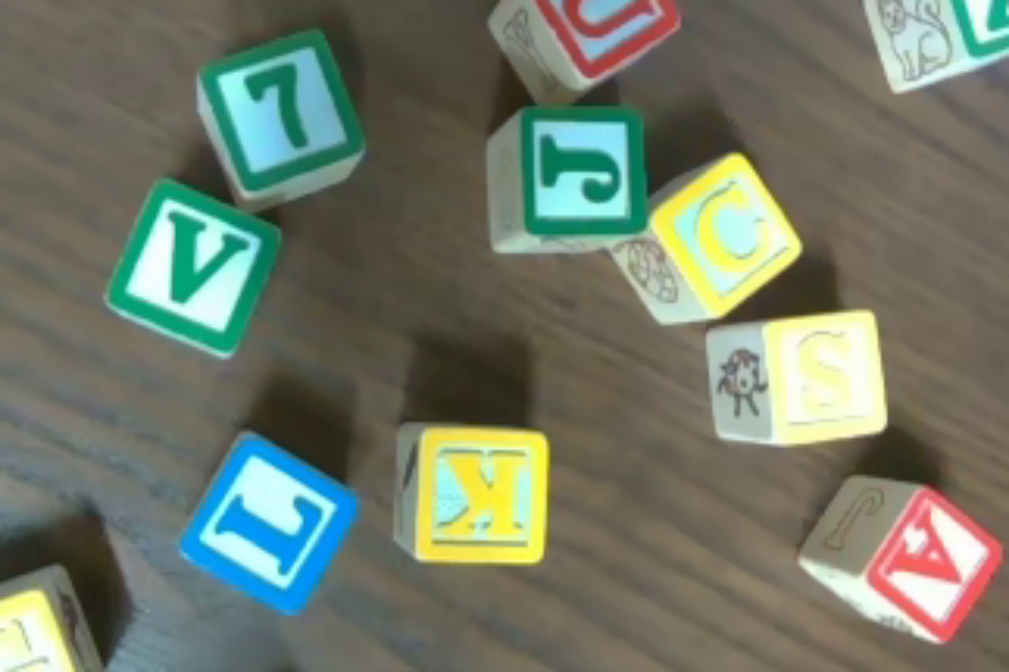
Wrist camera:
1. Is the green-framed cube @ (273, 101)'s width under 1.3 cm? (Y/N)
N
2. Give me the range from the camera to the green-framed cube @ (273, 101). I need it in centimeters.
22.2
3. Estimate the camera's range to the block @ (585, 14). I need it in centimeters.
23.4
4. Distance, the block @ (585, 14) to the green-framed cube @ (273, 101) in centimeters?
7.6
